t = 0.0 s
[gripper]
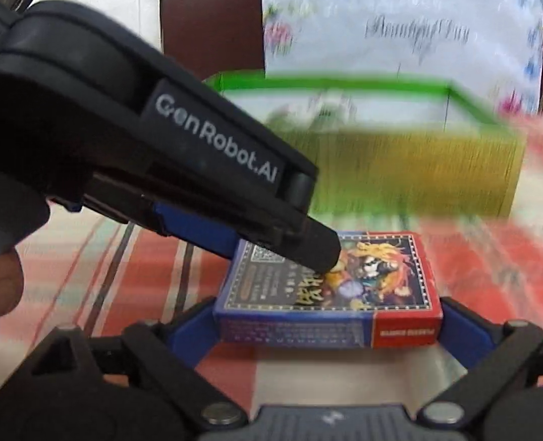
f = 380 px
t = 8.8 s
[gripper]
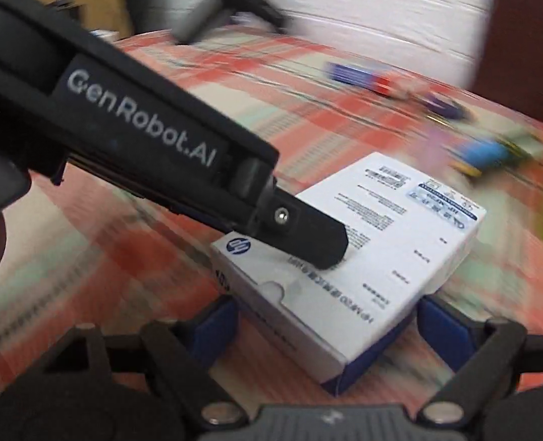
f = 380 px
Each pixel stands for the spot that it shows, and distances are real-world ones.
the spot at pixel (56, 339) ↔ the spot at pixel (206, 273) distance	3.1 inches
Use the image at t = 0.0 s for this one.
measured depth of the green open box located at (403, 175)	9.3 inches
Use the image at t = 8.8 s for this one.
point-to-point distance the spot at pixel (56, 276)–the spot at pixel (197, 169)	5.2 inches
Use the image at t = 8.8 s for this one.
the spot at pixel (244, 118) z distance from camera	12.0 inches
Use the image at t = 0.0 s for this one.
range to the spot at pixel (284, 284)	5.2 inches
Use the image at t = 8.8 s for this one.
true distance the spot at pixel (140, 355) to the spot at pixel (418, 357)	4.4 inches
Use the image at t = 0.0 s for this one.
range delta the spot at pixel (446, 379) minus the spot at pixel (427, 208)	-4.3 inches
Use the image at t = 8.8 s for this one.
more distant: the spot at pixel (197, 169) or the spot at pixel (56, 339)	the spot at pixel (56, 339)
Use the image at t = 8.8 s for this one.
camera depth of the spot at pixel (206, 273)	6.8 inches
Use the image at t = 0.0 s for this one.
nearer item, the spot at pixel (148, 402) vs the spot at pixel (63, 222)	the spot at pixel (148, 402)
